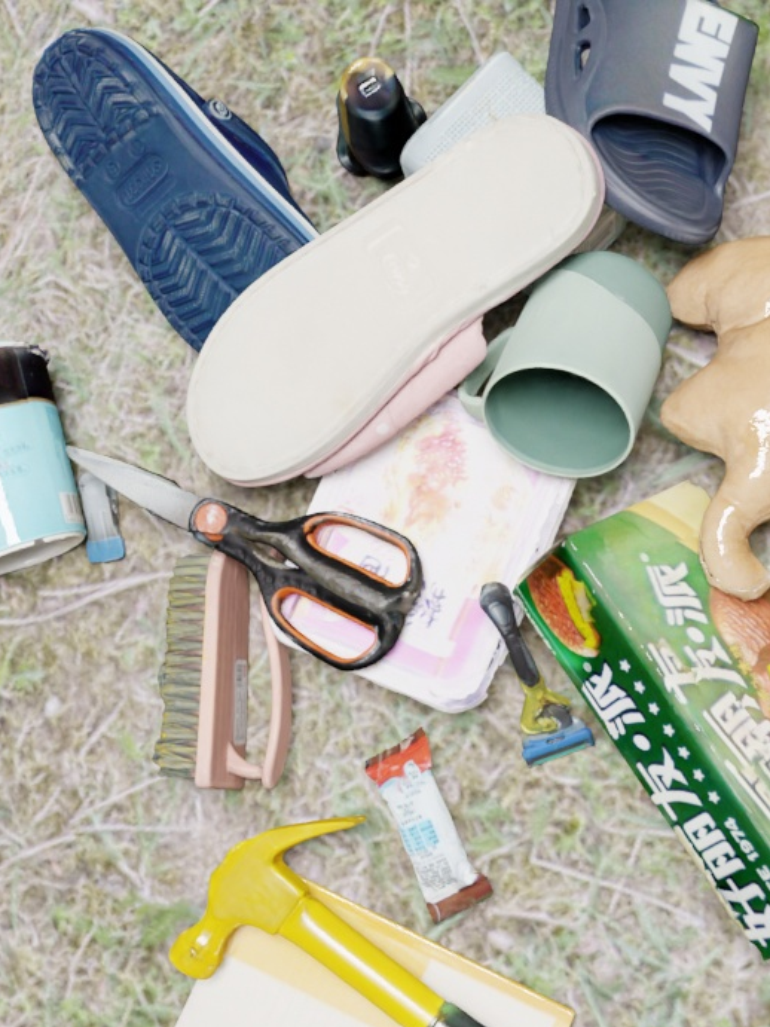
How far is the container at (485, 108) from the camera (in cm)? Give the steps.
Opposite edges: (452, 95), (606, 248)
True size parallel to the image plane ≈ 12.9 cm
Size in pixels = √((606 - 452)² + (248 - 95)²) = 217 px
Focal length ≈ 1360 px
Distance = focal length × true size / size in pixels = 1360 × 12.9 / 217 = 80.8 cm
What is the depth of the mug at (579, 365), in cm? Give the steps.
Opposite edges: (650, 272), (516, 459)
True size parallel to the image plane ≈ 12.7 cm
Size in pixels = √((650 - 516)² + (459 - 272)²) = 230 px
Distance = focal length × true size / size in pixels = 1360 × 12.7 / 230 = 75.1 cm
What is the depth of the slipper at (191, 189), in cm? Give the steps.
Opposite edges: (68, 30), (244, 289)
True size parallel to the image plane ≈ 19.2 cm
Size in pixels = √((244 - 68)² + (289 - 30)²) = 313 px
Distance = focal length × true size / size in pixels = 1360 × 19.2 / 313 = 83.4 cm
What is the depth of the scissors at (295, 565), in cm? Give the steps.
Opposite edges: (67, 448), (399, 639)
True size parallel to the image plane ≈ 21.6 cm
Size in pixels = √((399 - 67)² + (639 - 448)²) = 383 px
Distance = focal length × true size / size in pixels = 1360 × 21.6 / 383 = 76.7 cm
